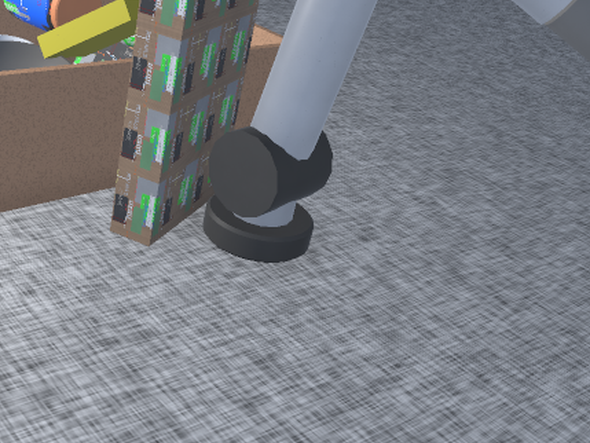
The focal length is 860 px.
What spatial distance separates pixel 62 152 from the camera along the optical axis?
39.88 inches

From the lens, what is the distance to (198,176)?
1.061m

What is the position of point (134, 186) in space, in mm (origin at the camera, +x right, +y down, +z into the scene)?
(-182, -40, 966)

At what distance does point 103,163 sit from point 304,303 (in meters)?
0.321

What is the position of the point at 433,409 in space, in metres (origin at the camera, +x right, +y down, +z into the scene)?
(0.132, 0.180, 0.837)

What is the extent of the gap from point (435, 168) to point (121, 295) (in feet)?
2.204

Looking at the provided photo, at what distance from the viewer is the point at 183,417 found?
745 millimetres

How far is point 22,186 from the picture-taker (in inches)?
39.03

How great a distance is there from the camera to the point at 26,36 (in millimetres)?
1358

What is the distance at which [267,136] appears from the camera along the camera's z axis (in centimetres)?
96.8

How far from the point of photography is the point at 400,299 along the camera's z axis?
1009 mm

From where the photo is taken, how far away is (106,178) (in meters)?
1.086
